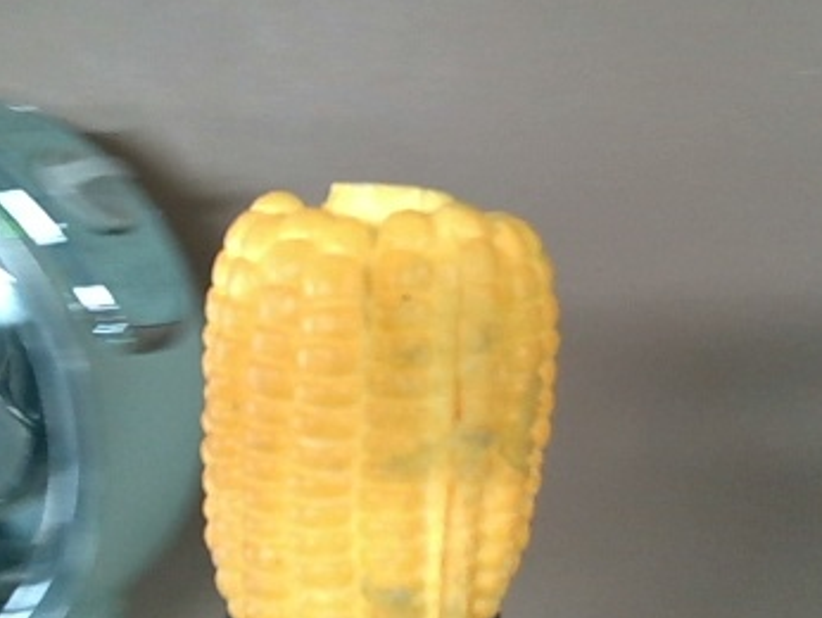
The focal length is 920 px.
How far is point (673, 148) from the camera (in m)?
0.404
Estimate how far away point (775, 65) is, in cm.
39.5
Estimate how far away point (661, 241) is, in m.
0.410
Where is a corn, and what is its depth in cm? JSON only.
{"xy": [383, 341], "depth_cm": 11.3}
